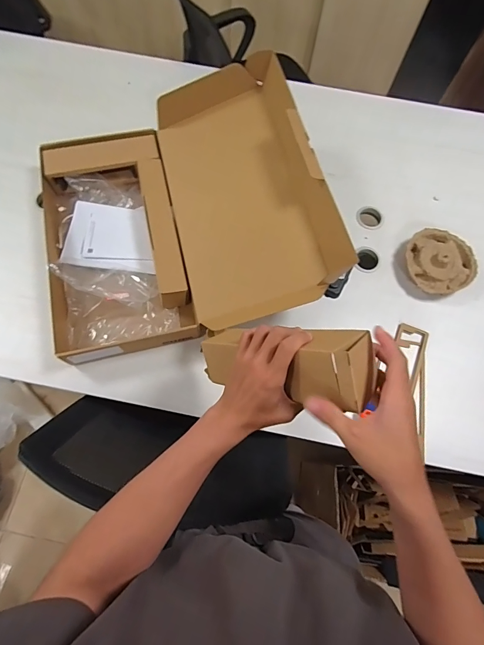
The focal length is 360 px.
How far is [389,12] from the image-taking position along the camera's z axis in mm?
1373

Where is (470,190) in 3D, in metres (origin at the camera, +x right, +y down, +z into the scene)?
(0.604, -0.348, 0.944)

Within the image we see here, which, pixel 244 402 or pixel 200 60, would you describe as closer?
pixel 244 402

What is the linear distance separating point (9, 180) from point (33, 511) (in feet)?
3.717

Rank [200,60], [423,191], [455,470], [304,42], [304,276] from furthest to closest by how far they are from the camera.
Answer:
1. [304,42]
2. [200,60]
3. [423,191]
4. [455,470]
5. [304,276]

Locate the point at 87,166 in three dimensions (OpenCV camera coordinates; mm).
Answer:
(-362, -366, 840)

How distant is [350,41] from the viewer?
1465 mm

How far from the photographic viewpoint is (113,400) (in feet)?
2.514

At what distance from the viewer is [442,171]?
37.99 inches

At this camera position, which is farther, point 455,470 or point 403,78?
point 403,78

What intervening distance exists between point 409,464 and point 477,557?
0.719m

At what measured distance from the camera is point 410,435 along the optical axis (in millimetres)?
344

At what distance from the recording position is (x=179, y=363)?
0.759 metres

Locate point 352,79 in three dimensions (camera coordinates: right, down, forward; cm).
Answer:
(48.5, -106.6, 156.7)

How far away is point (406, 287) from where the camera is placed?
821mm

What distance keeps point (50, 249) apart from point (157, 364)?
335mm

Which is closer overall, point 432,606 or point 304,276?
point 432,606

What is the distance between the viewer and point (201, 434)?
427 millimetres

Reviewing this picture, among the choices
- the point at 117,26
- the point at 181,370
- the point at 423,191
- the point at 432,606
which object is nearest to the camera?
the point at 432,606

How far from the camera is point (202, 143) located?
828 mm

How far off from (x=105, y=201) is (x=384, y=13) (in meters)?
1.348

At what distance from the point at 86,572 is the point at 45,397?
1.251 metres

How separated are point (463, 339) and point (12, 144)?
135.6 centimetres
